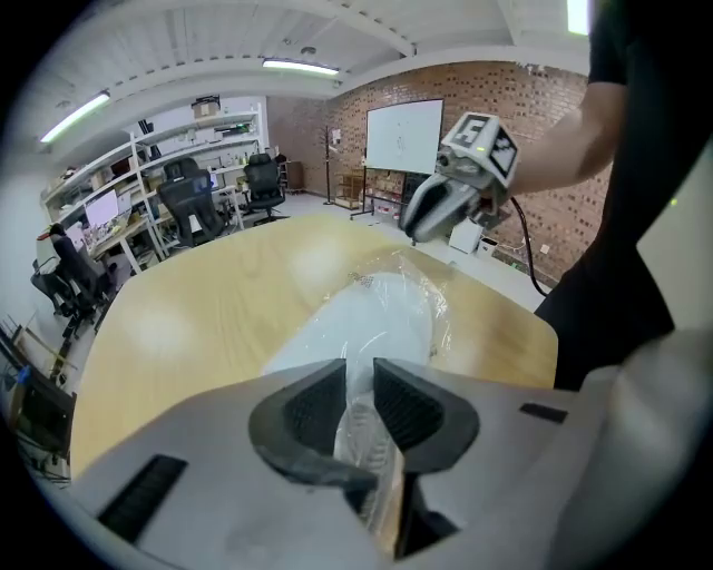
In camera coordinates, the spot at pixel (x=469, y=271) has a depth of 1.6 m.
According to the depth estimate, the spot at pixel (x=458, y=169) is 0.2 m from the camera.
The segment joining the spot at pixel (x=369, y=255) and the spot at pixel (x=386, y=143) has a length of 2.4 m.
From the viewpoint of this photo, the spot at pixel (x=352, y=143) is 2.8 m away.
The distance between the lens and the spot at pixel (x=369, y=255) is 0.3 m.
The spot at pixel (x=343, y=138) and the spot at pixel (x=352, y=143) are 0.3 m apart.
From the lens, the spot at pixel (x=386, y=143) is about 1.9 m away.
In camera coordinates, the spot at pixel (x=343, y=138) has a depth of 2.9 m.
